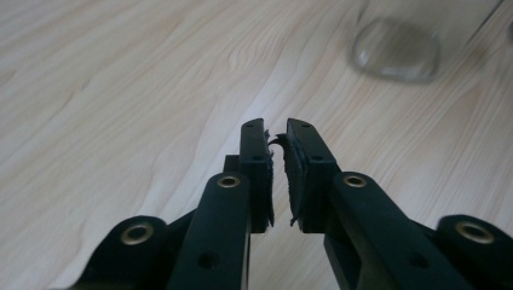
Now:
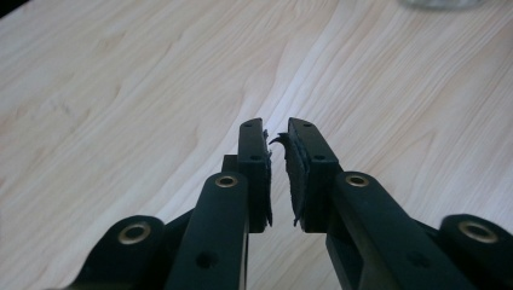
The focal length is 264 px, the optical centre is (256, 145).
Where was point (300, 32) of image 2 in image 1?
[236, 86]
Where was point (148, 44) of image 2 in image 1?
[47, 87]
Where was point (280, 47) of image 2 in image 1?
[210, 106]
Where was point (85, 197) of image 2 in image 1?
out of view
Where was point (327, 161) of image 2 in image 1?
on the gripper
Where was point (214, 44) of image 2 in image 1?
[131, 94]
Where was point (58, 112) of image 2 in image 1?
out of view
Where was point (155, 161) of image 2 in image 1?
[19, 270]
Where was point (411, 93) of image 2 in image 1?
hidden
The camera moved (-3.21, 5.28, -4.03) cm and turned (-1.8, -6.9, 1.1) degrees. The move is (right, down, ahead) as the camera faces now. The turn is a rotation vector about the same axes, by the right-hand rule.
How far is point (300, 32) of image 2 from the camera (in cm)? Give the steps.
In image 1: (236, 86)
Lens distortion: small
Without the rotation = (236, 86) rotated by (1.8, 6.9, -1.1) degrees = (267, 77)
Shift in y = 77 - 32 = 45 px
Pixels from centre = 77 - 145 = -68 px
Depth = (focal length * move down - pixels from centre * move ahead) / shift = (264 * 5.28 - (-68) * (-4.03)) / 45 = (1393.92 - 274.04) / 45 = 1119.88 / 45 = 24.9 cm
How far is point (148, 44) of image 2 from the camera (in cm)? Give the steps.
In image 1: (47, 87)
Lens distortion: small
Without the rotation = (47, 87) rotated by (1.8, 6.9, -1.1) degrees = (92, 87)
Shift in x = 92 - 148 = -56 px
Pixels from centre = 92 - 256 = -164 px
Depth = (focal length * move right - pixels from centre * move ahead) / shift = (264 * (-3.21) - (-164) * (-4.03)) / (-56) = (-847.44 - 660.92) / (-56) = -1508.36 / (-56) = 26.9 cm
